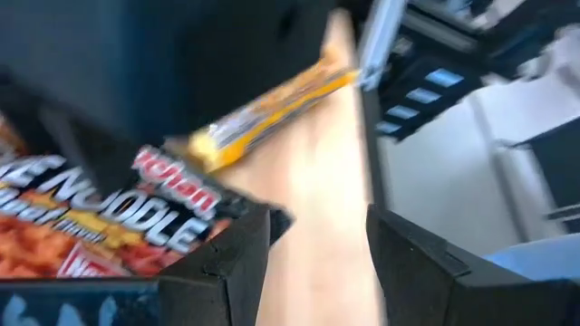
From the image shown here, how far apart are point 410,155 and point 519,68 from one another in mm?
1232

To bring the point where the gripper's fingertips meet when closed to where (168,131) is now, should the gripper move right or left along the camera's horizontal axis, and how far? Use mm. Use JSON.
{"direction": "left", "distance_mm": 29}

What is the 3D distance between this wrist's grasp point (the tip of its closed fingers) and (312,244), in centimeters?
9.0

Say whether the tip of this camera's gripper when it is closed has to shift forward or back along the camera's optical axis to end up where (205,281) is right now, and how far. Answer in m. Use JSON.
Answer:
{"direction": "back", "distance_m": 0.054}

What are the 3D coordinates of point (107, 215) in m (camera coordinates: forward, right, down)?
(0.123, -0.078, 0.021)

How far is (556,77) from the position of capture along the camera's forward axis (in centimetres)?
296.9

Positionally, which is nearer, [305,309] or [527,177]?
[305,309]

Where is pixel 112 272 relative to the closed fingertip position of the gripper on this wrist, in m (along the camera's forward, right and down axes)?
(0.003, -0.079, 0.022)

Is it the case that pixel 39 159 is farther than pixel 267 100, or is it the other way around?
pixel 267 100

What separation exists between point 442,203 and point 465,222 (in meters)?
0.170

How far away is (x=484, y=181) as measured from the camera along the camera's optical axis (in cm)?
179.3

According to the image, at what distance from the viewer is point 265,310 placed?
0.165 meters

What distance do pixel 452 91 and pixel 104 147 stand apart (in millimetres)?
449

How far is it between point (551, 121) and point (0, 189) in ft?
11.025

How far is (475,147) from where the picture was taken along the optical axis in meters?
1.895

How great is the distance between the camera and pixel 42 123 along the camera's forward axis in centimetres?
12.8

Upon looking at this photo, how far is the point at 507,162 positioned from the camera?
1.980m

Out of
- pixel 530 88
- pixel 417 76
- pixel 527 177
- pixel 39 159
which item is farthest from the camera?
pixel 530 88

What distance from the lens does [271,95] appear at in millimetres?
200

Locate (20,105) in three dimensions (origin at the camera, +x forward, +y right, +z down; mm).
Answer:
(119, -112, -25)

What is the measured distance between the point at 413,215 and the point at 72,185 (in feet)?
4.916

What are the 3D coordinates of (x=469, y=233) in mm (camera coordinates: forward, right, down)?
(1551, 945, 358)

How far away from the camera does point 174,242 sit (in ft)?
0.422

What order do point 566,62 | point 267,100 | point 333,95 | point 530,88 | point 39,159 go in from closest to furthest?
point 39,159 < point 267,100 < point 333,95 < point 530,88 < point 566,62

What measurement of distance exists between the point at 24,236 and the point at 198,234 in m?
0.063

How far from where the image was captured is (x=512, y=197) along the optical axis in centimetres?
184.3
